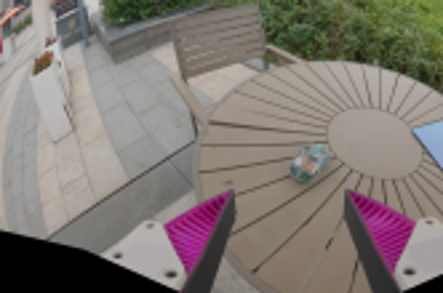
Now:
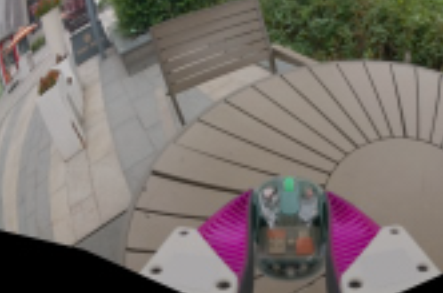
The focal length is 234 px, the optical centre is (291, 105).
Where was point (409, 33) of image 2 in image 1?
[379, 43]
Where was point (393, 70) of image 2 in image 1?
[364, 69]
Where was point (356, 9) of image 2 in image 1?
[333, 18]
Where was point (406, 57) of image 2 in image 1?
[375, 62]
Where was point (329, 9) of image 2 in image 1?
[309, 16]
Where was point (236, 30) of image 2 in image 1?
[239, 30]
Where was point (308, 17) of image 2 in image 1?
[288, 22]
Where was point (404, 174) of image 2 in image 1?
[371, 125]
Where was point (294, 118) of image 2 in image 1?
[302, 93]
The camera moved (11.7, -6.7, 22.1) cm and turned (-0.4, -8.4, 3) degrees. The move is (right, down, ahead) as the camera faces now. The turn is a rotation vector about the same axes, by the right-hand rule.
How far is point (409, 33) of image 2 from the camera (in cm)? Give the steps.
In image 1: (379, 43)
Lens distortion: too large to triangulate
Depth by eye: about 151.0 cm
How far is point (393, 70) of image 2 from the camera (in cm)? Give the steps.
In image 1: (364, 69)
Lens distortion: too large to triangulate
Depth by eye: about 54.5 cm
